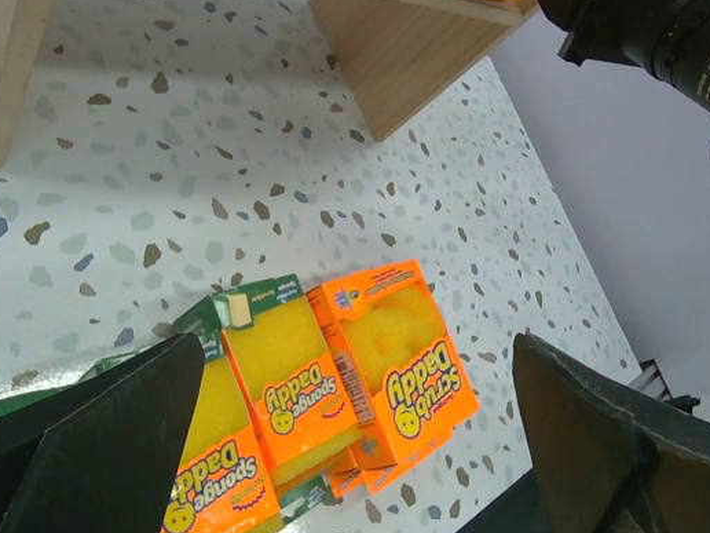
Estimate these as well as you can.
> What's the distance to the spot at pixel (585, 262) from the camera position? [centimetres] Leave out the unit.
82.3
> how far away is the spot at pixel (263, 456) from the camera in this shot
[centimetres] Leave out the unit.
32.9
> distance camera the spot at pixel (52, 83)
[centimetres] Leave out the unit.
40.6
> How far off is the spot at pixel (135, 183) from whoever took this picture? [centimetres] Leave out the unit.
41.5
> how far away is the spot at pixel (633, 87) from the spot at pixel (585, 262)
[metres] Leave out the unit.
0.274
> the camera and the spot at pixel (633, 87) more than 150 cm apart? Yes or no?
No
